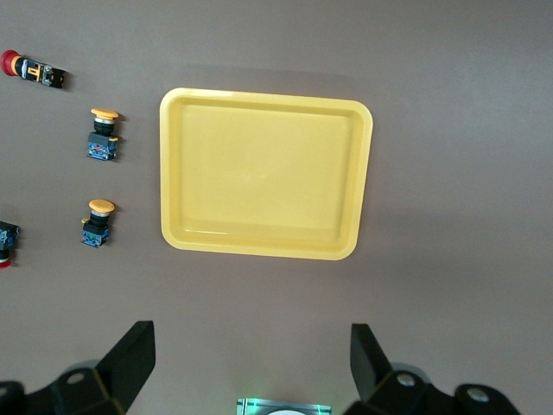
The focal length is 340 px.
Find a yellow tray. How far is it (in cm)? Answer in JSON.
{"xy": [263, 170], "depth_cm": 56.7}
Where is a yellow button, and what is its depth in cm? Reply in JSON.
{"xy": [98, 205], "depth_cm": 56.3}
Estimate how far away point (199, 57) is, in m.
0.525
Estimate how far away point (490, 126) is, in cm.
54.2
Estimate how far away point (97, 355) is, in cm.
66.1
